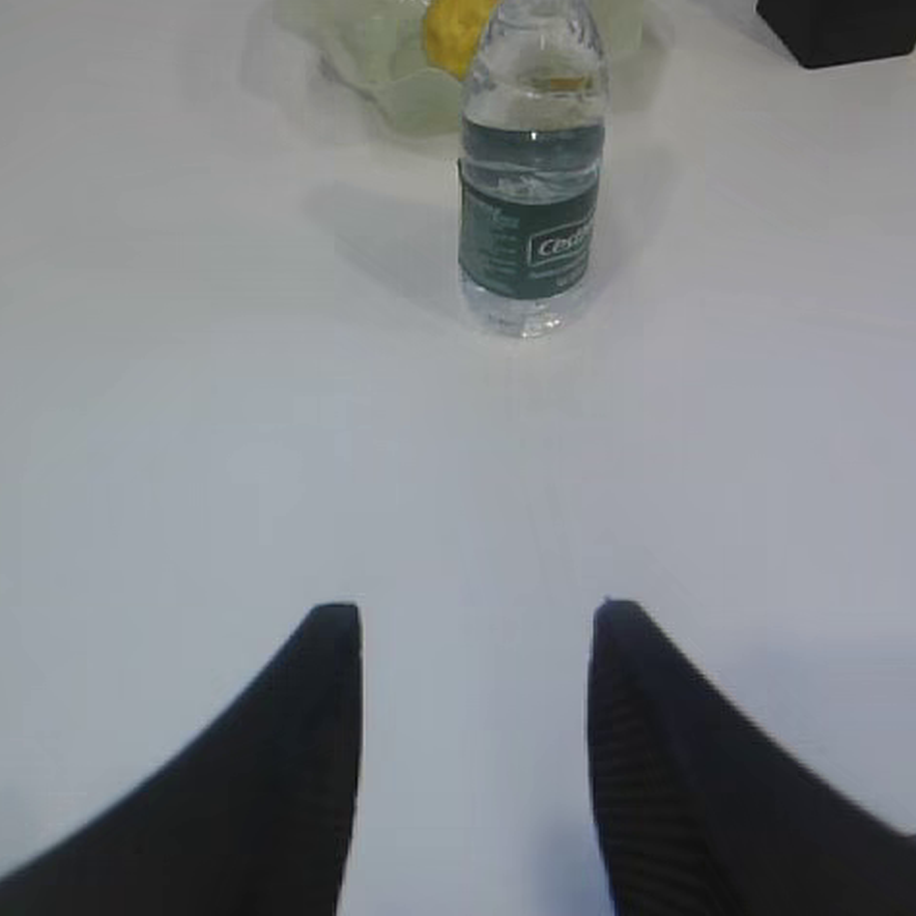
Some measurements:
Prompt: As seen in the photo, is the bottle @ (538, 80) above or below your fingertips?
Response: above

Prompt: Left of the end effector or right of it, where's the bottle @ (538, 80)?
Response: right

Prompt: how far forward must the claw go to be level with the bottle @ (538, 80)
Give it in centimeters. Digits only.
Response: 27.2

